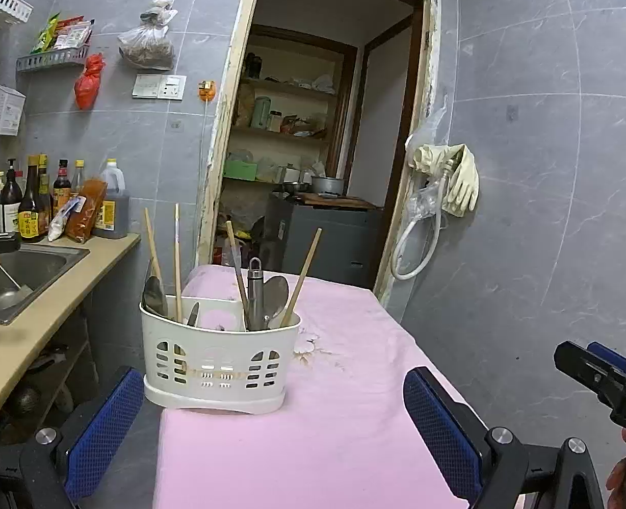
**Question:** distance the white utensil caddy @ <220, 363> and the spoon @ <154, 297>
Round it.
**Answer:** ~10cm

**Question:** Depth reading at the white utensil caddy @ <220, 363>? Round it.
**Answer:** ~32cm

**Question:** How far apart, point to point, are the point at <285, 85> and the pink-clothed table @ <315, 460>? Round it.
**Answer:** ~231cm

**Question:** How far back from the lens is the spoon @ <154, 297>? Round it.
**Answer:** ~31cm

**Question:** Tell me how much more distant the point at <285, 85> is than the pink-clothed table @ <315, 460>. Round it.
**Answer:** ~177cm

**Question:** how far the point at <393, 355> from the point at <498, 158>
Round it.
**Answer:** ~73cm

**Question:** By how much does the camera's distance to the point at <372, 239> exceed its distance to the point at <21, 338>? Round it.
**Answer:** ~130cm

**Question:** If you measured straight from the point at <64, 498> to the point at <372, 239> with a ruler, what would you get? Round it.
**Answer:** ~162cm

